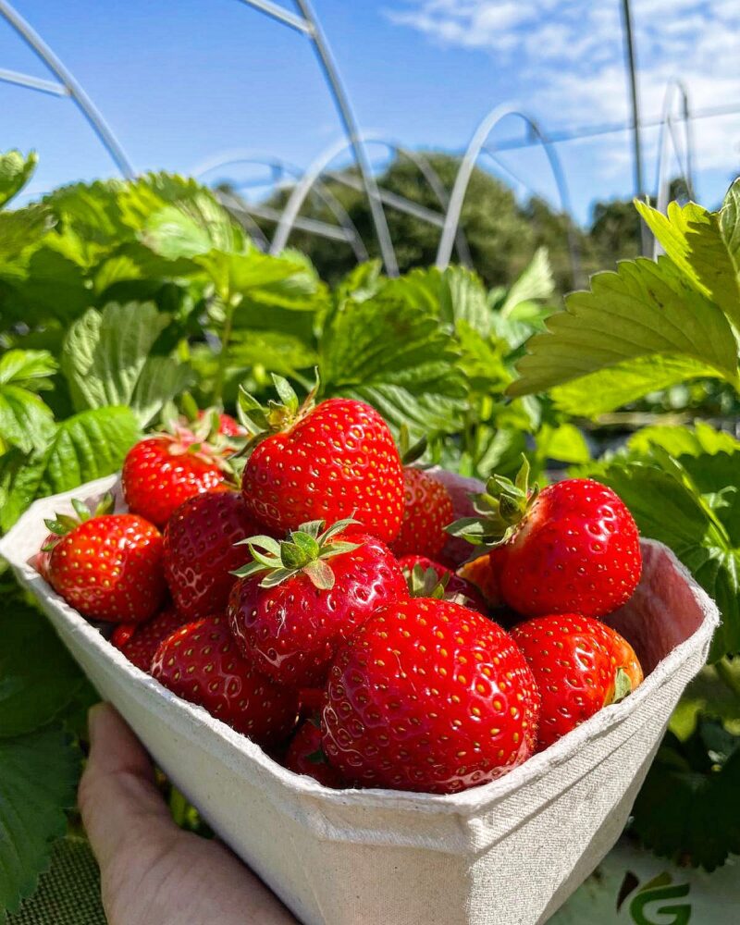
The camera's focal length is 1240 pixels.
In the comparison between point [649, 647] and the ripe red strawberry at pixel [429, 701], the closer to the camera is the ripe red strawberry at pixel [429, 701].
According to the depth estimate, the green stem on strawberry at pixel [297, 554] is 9.8 inches from the camera.
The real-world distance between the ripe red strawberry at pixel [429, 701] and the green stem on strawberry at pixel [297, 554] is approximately 1.6 inches.
